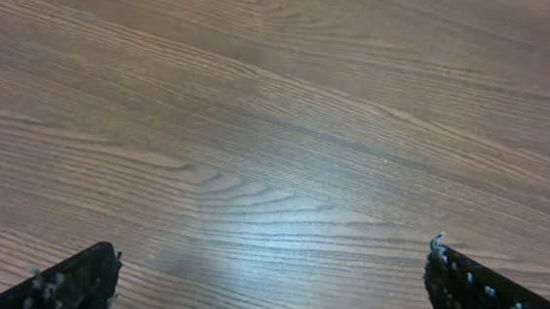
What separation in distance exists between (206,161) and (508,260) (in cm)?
40.3

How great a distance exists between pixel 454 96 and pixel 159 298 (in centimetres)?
48.7

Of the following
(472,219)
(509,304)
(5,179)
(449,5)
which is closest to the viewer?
(509,304)

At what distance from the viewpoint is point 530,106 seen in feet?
1.656

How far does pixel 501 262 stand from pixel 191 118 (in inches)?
17.08

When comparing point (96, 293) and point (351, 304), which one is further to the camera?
point (351, 304)

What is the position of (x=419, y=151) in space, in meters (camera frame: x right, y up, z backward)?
(0.200, 0.005, -0.440)

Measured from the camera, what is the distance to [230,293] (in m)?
0.339

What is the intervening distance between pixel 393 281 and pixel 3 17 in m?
0.590

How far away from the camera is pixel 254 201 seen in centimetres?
37.7

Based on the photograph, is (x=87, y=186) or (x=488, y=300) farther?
(x=87, y=186)

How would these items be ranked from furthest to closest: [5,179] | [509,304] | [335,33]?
1. [335,33]
2. [5,179]
3. [509,304]

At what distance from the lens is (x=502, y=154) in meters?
0.462

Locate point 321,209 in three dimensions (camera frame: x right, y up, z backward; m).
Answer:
(0.056, -0.067, -0.388)

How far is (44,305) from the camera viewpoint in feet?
0.219

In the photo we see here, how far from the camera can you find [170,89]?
408 millimetres

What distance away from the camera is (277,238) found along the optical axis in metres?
0.367

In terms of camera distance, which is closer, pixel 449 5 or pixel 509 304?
pixel 509 304

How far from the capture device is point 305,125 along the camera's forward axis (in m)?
0.424

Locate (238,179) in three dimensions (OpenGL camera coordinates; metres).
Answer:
(-0.044, -0.030, -0.383)

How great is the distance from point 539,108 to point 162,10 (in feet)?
1.983

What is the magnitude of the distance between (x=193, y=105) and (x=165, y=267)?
19.6 cm

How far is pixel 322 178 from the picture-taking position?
15.81 inches
